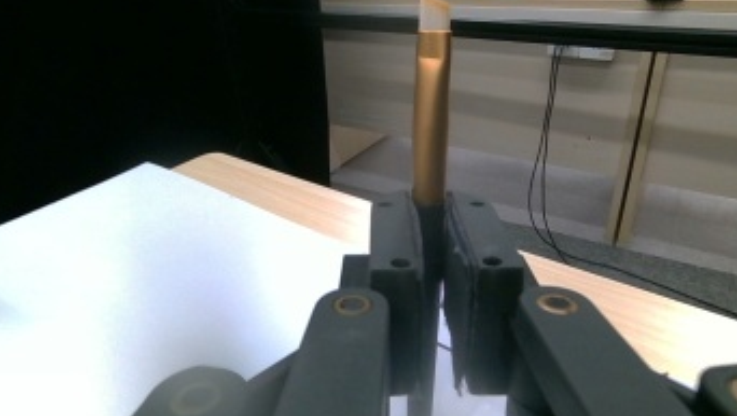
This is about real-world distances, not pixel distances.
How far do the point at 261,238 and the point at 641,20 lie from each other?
3.441ft

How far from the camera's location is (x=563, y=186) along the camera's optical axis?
1594mm

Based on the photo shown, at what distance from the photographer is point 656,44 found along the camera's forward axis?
81.9 centimetres

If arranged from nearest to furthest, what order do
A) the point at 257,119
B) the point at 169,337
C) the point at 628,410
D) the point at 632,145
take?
the point at 628,410 < the point at 169,337 < the point at 632,145 < the point at 257,119

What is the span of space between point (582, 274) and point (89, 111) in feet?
4.481

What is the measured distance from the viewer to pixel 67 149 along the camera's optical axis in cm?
129.8

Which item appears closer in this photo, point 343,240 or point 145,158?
point 343,240

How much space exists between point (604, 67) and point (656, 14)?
7.54 inches

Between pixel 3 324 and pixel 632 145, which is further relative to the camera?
pixel 632 145

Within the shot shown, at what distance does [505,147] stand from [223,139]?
1.015m

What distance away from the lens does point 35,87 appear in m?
1.198

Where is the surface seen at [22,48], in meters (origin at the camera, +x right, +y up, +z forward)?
(-0.838, 0.388, 1.157)

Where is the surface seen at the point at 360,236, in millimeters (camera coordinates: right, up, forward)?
(-7, -30, 499)

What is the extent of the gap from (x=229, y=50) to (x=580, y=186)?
127.4cm

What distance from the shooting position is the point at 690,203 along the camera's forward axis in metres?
1.551

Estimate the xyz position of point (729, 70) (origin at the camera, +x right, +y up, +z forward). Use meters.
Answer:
(0.881, 0.337, 1.094)

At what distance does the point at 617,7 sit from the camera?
1155mm

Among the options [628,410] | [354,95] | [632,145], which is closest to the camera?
[628,410]

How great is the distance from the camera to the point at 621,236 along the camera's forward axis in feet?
4.842

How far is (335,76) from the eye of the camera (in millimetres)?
1882

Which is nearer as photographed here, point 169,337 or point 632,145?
point 169,337

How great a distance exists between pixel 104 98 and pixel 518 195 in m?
1.374

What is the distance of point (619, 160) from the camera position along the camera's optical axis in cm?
135.4
